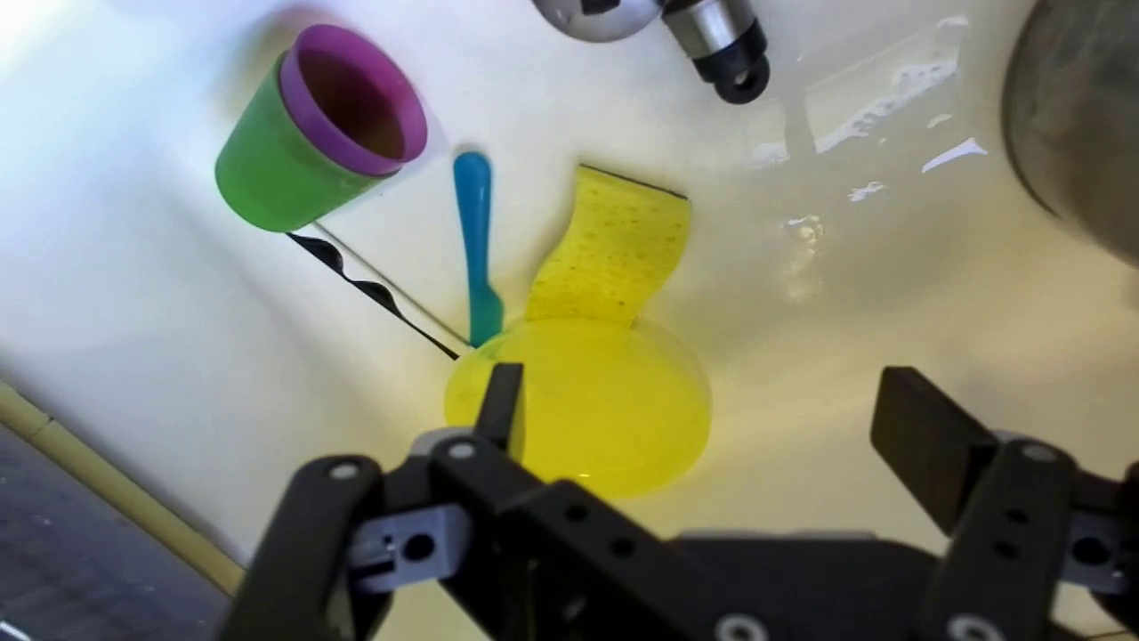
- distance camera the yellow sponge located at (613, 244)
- 38.7 cm.
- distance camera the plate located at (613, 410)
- 46.6 cm.
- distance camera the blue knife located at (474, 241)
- 41.5 cm.
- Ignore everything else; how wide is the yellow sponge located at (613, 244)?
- 6.9 cm.
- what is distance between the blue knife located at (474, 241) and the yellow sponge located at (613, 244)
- 9.1 cm.
